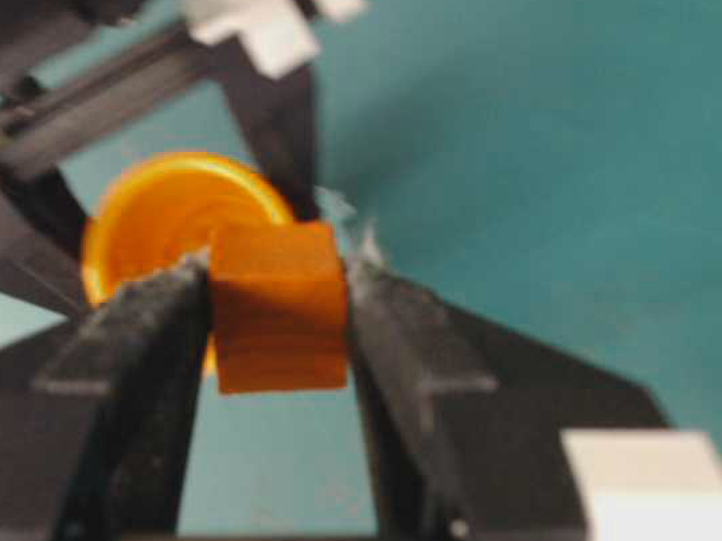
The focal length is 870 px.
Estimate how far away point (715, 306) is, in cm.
32.2
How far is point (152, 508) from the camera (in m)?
0.119
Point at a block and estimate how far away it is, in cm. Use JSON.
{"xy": [276, 307], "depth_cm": 14.1}
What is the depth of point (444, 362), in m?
0.097
